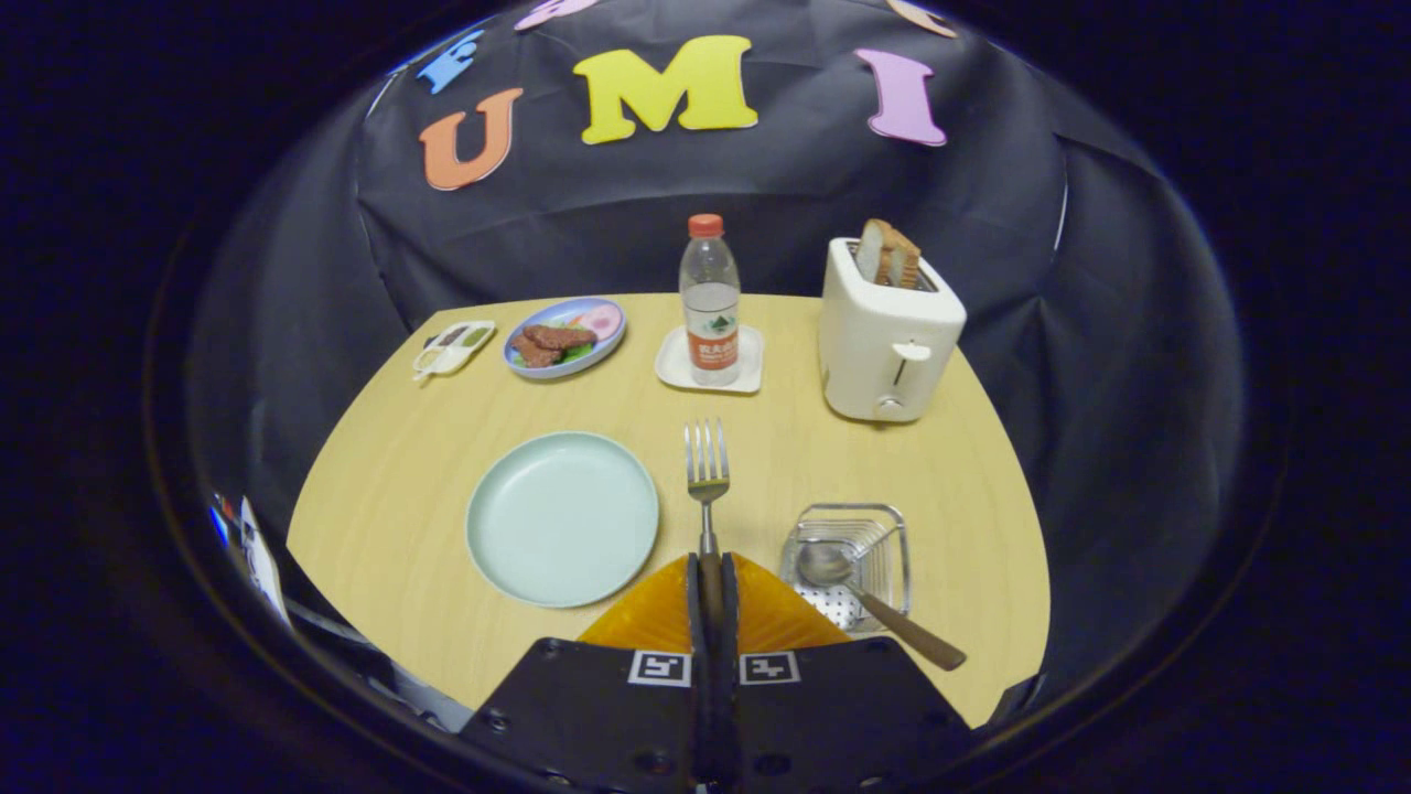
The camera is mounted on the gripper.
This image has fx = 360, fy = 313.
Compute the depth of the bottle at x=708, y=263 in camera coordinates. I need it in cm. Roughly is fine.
32 centimeters
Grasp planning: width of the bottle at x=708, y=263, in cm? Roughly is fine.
6 centimeters
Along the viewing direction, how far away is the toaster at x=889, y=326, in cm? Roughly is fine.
29 centimeters
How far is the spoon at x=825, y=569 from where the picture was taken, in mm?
258 millimeters
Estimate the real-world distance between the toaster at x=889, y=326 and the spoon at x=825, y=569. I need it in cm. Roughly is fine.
25 centimeters
